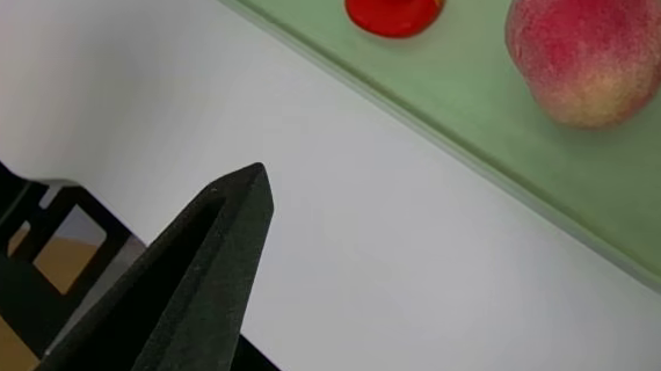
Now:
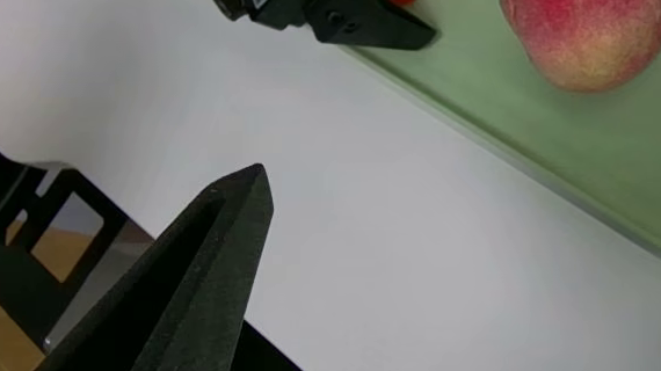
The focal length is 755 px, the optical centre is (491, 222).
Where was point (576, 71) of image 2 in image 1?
[578, 110]
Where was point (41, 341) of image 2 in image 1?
[41, 353]
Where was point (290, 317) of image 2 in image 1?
[287, 334]
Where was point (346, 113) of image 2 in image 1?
[351, 140]
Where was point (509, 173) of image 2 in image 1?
[510, 204]
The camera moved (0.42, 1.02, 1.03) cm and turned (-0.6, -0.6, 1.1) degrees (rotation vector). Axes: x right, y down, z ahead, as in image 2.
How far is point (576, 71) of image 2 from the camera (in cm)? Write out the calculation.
Match in image 1: (578, 110)
Lens distortion: small
Without the rotation = (578, 110) rotated by (0.6, 0.6, -1.1) degrees = (584, 100)
Shift in y = 100 - 71 = 29 px
Pixels from centre = 100 - 222 = -122 px
Depth = (focal length * move down - pixels from centre * move ahead) / shift = (755 * 1.02 - (-122) * 1.03) / 29 = (770.1 - (-125.66)) / 29 = 895.76 / 29 = 30.9 cm
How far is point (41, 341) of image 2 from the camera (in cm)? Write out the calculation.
Match in image 1: (41, 353)
Lens distortion: small
Without the rotation = (41, 353) rotated by (0.6, 0.6, -1.1) degrees = (55, 353)
Shift in x = 55 - 41 = 14 px
Pixels from centre = 55 - 491 = -436 px
Depth = (focal length * move right - pixels from centre * move ahead) / shift = (755 * 0.42 - (-436) * 1.03) / 14 = (317.1 - (-449.08)) / 14 = 766.18 / 14 = 54.7 cm
